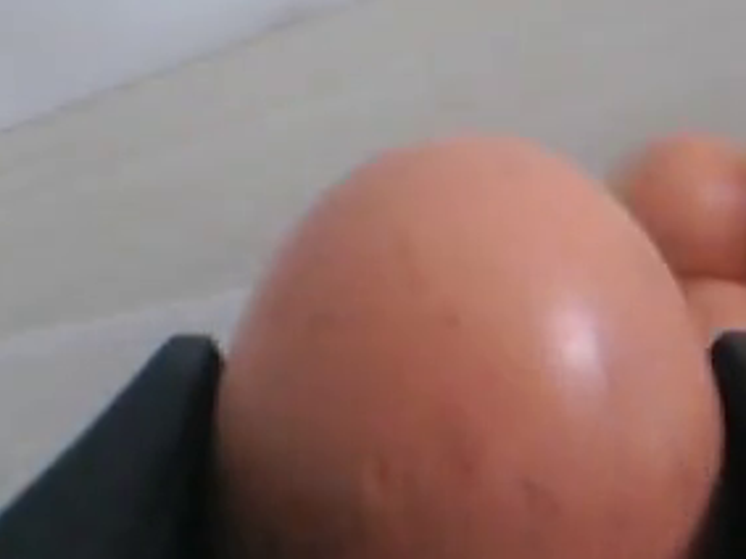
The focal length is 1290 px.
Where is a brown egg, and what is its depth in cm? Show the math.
Position in the image: (467, 439)
Edges: (217, 453), (720, 453)
Span in pixels = 720 − 217 = 503 px
Physical span ≈ 3.9 cm
Depth = focal length × physical span ÷ span in pixels = 1290 × 3.9 ÷ 503 = 10.0 cm
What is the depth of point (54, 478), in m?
0.092
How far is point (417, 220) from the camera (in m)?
0.101
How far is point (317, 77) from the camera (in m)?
0.544
